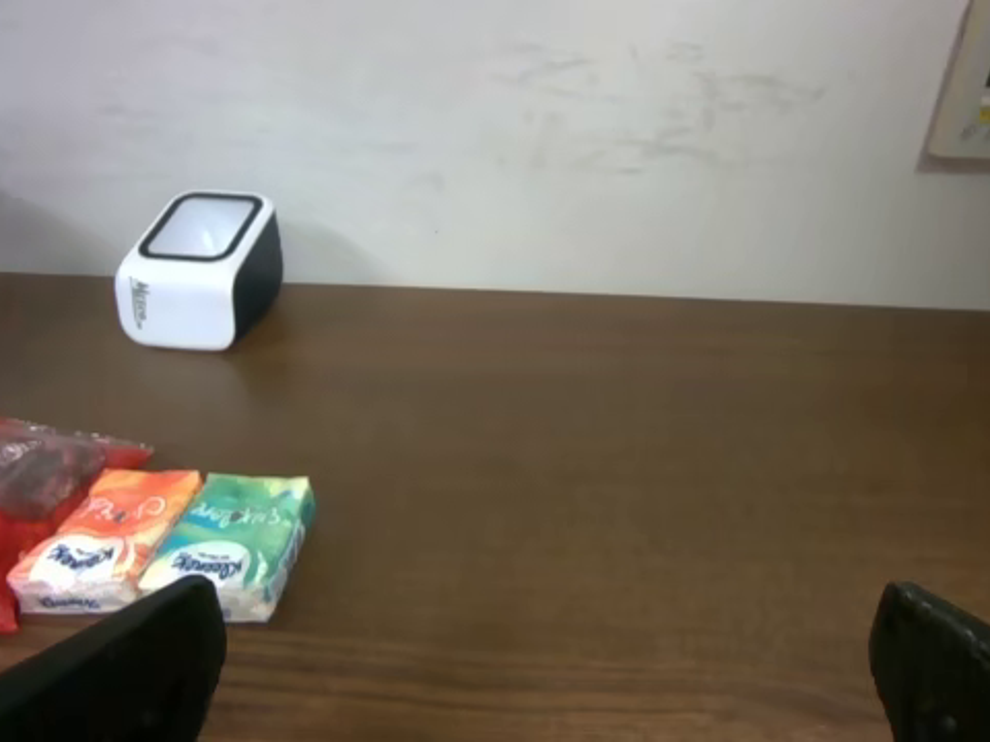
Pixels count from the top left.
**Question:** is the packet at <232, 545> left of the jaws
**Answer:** yes

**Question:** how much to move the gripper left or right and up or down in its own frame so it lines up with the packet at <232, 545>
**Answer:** left 138 mm; down 121 mm

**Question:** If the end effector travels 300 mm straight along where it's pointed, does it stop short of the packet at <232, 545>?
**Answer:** no

